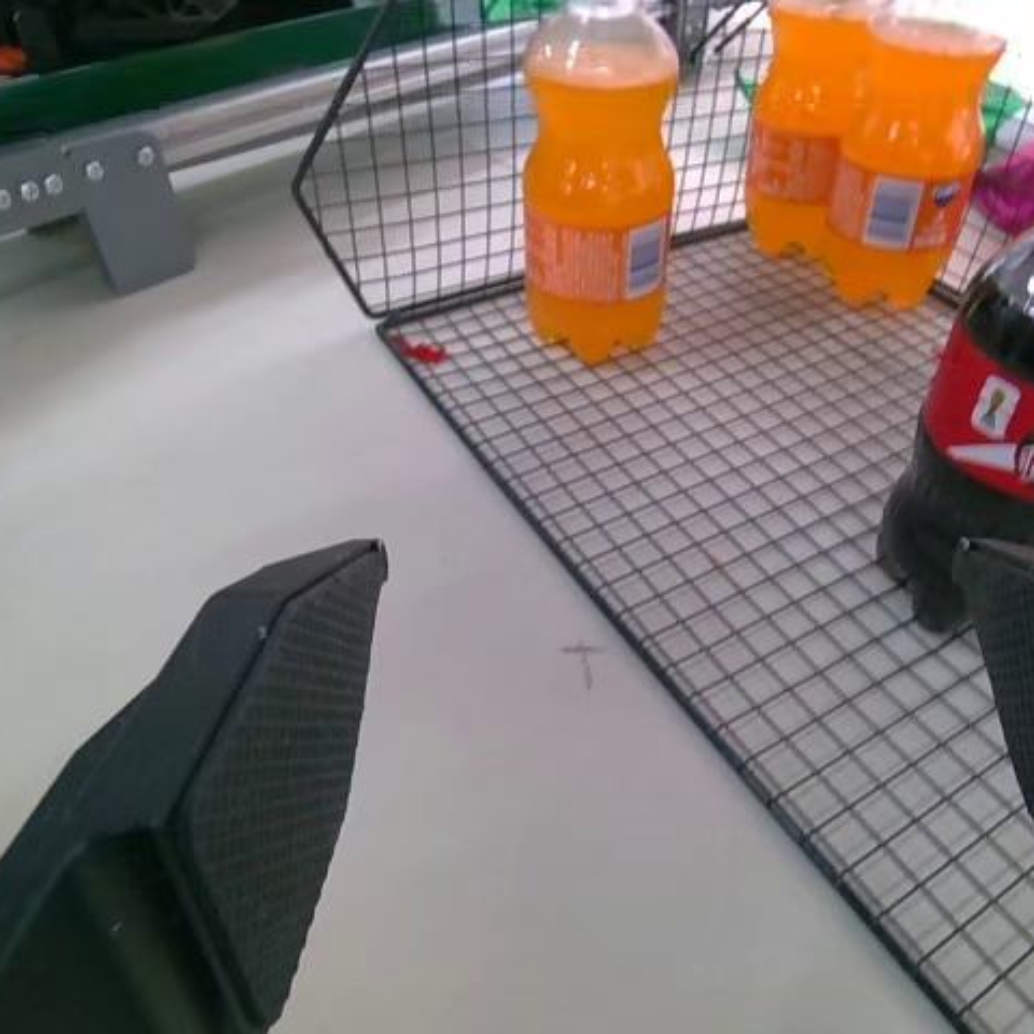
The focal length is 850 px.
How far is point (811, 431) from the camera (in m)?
0.353
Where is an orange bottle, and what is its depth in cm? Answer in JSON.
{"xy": [912, 149], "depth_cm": 36.8}
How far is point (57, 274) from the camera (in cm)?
42.8
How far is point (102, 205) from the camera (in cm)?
38.8
